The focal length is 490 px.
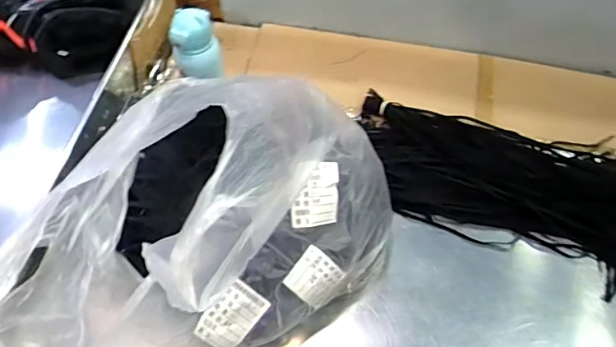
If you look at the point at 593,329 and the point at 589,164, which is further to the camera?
the point at 589,164

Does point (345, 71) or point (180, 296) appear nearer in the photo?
point (180, 296)

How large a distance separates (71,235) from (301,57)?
57.1cm

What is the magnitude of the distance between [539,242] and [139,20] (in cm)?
78.1

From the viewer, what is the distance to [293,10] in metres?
1.027

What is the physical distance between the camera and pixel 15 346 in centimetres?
53.5

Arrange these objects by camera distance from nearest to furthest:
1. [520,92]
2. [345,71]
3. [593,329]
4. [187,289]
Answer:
1. [187,289]
2. [593,329]
3. [345,71]
4. [520,92]

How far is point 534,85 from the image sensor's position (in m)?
1.050

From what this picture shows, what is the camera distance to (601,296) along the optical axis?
73.5 cm

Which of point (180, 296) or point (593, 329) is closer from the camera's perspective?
point (180, 296)

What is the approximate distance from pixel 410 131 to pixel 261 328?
0.426 m

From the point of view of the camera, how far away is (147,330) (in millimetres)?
537

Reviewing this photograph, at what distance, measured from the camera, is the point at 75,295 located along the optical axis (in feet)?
1.871

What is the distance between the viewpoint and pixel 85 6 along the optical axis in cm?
88.2

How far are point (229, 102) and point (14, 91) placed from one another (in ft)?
2.614

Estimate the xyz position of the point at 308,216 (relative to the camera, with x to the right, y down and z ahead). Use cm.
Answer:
(-0.1, 5.3, 60.7)

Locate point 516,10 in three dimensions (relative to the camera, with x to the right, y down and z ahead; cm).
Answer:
(46.1, -36.6, 113.5)

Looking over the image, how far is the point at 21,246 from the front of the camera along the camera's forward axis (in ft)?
1.740

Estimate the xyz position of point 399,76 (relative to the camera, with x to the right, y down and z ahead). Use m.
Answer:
(0.169, -0.183, 0.940)

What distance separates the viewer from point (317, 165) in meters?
0.603

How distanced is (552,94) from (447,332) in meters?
0.587

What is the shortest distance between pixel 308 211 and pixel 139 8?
566mm

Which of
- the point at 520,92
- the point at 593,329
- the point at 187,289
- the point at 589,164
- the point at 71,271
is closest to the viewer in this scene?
the point at 187,289
